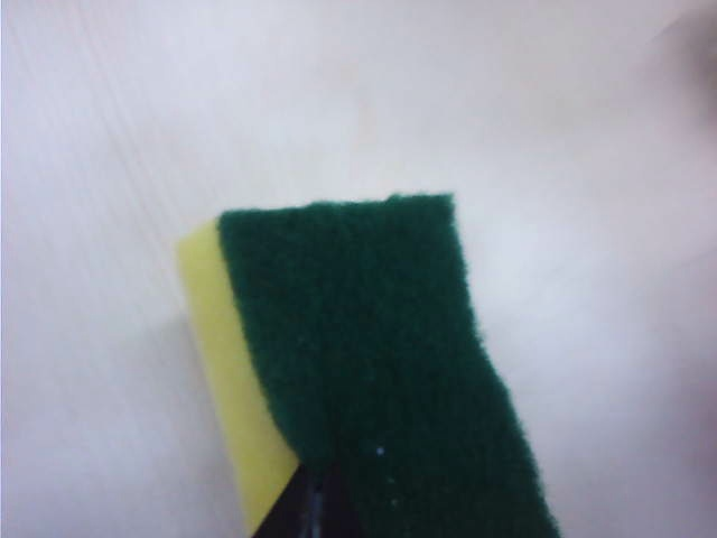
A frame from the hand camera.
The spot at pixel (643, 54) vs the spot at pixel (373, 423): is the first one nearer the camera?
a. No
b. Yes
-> a
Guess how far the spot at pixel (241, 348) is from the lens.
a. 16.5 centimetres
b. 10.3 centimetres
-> a
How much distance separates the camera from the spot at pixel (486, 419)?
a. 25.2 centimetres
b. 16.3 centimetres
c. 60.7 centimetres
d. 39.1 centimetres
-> b
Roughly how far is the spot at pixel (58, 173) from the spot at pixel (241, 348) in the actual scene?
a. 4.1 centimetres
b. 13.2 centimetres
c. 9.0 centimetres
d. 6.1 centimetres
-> c
